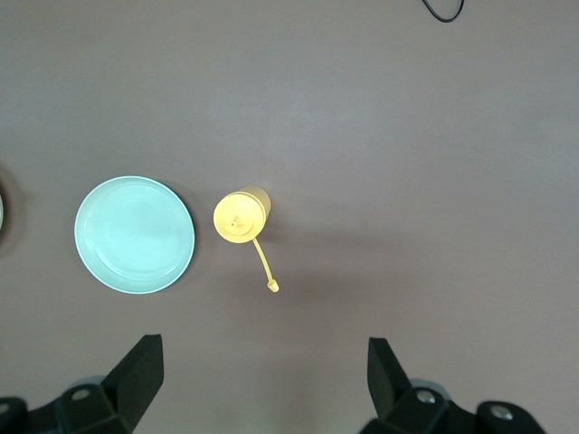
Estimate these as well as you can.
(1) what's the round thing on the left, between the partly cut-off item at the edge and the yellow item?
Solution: a light turquoise plate
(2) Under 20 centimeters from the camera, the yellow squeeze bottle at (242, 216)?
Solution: nope
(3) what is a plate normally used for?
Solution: It's used for serving or holding food.
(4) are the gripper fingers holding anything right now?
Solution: No, there's nothing between the gripper fingers.
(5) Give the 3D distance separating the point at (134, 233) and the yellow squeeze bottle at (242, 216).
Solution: ~26.8 centimeters
